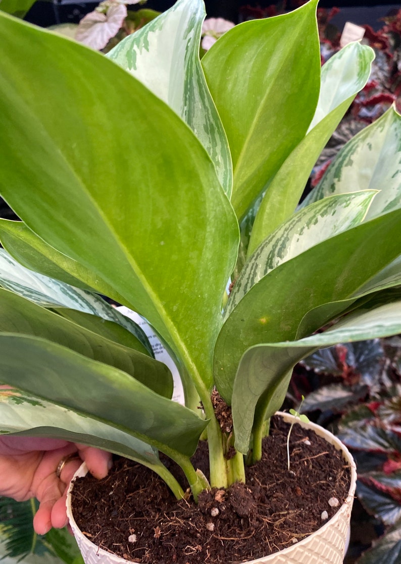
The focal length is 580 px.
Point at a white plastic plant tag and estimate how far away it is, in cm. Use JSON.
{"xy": [158, 352], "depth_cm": 37.7}
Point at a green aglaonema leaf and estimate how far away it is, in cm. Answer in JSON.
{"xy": [317, 135], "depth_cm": 28.3}
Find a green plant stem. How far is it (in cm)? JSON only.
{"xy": [211, 430], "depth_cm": 28.7}
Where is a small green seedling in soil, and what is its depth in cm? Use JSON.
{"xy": [301, 419], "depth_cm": 35.3}
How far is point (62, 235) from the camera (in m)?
0.227
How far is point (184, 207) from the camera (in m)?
0.218
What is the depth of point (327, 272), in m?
0.228
